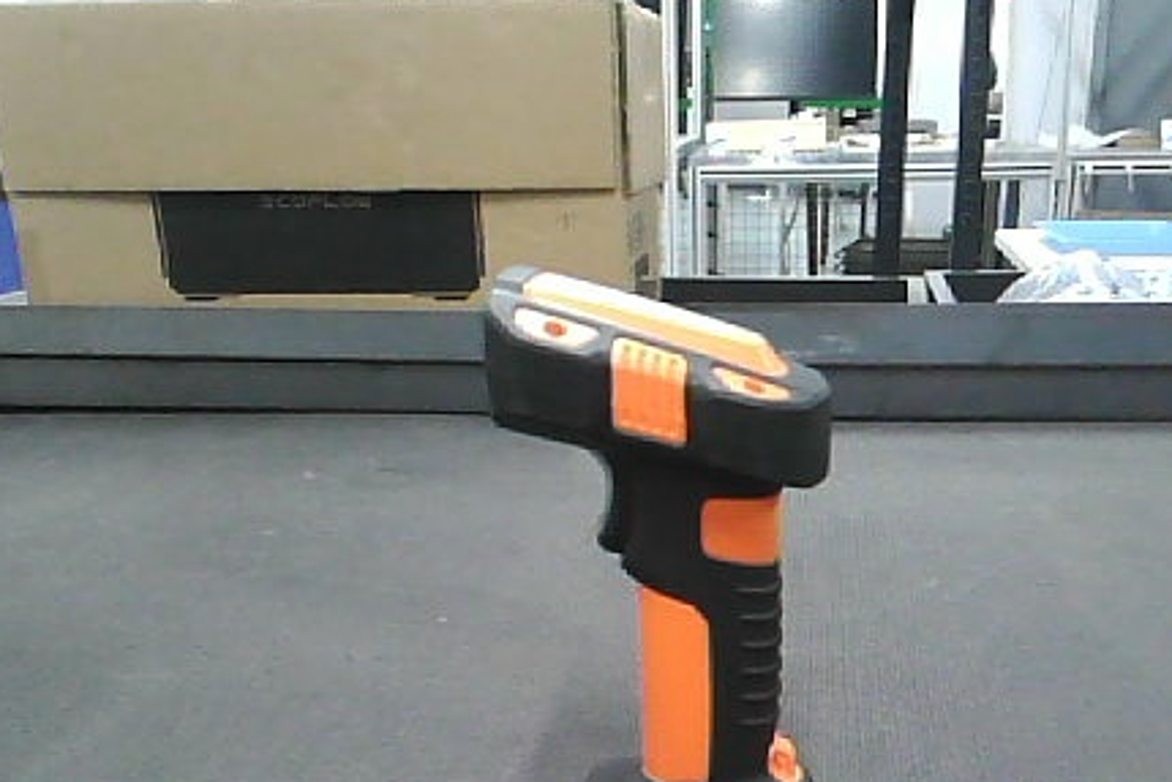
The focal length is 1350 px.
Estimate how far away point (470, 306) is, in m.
1.03
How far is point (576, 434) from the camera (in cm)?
37.2
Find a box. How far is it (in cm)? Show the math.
Pixel: (246, 151)
Opposite edges: (318, 1), (324, 304)
Span in the image = sqrt((324 - 318)**2 + (304 - 1)**2) = 303 px
Physical span ~ 21.4 cm
Depth = focal length * physical span / span in the image = 1350 * 21.4 / 303 = 95.3 cm
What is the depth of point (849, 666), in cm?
57.6
